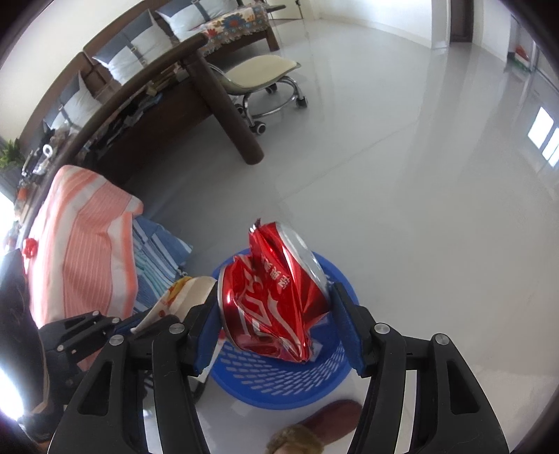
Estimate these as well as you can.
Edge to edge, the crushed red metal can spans 5.7 centimetres.
